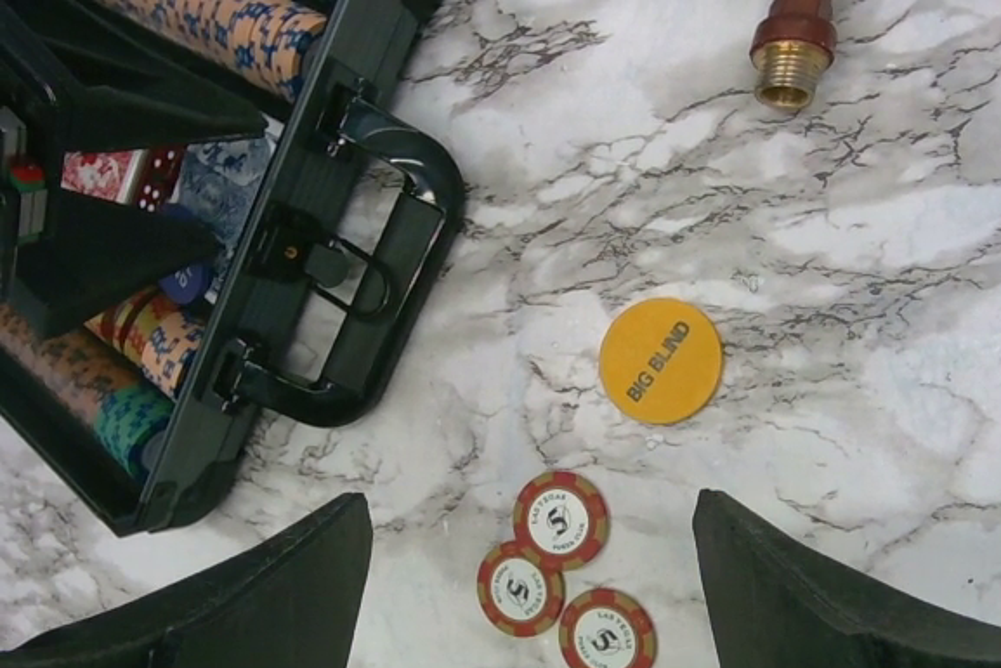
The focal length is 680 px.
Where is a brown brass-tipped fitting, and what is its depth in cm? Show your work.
Pixel: (797, 42)
Edge pixels: (750, 55), (833, 55)
Span in the image = 833 - 750 = 83 px
True span ≈ 2.7 cm
Distance from the camera = focal length × true span / span in the image = 680 × 2.7 / 83 = 22.1 cm
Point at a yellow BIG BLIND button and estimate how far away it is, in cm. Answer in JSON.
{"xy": [660, 363], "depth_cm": 25.7}
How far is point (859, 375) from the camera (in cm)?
23.2
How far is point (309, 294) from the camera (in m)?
0.331
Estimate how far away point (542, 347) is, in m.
0.282
